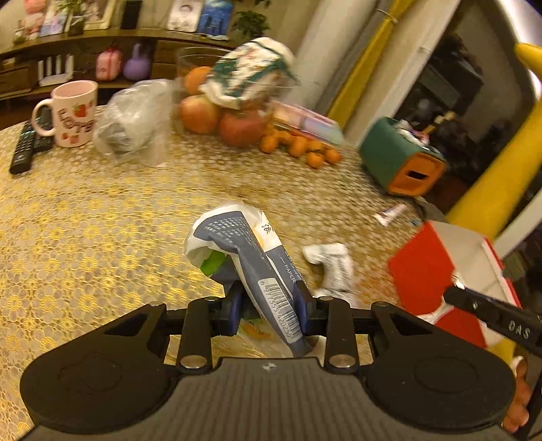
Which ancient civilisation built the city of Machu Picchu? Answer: The Inca
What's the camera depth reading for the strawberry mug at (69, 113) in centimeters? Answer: 27.2 cm
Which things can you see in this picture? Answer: I can see a patterned tablecloth, a mug, a black remote, a bowl of fruit, small orange fruits, a clear plastic bag, some packets, a red and white box and a black gripper.
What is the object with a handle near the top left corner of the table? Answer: It is a mug with a red pattern on it.
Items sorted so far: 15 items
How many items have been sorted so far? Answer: 15 items
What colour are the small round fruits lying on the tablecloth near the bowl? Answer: Orange
